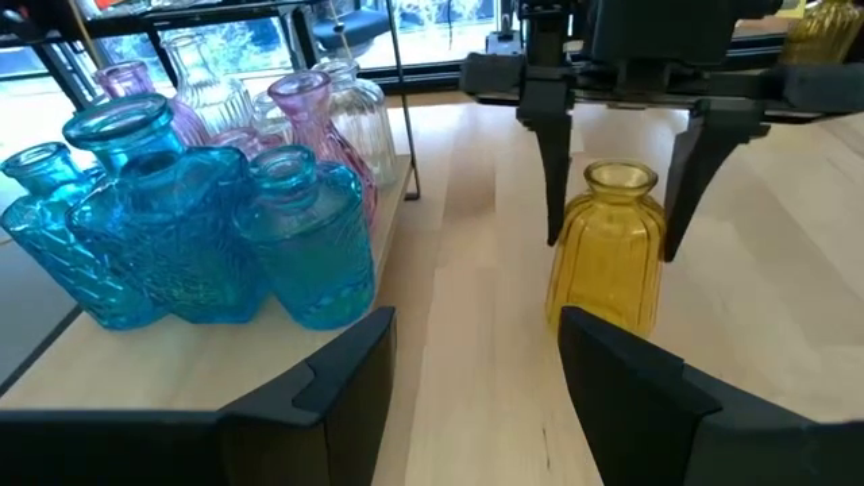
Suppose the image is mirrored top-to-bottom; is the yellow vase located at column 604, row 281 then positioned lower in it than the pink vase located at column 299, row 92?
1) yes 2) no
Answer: 2
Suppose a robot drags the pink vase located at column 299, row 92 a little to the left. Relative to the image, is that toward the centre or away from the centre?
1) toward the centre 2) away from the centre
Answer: 2
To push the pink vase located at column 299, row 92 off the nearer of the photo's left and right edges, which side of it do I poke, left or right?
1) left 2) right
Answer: 2
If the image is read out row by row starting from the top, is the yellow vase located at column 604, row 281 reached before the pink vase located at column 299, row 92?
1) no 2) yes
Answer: 1
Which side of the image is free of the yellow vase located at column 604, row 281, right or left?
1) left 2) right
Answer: 1
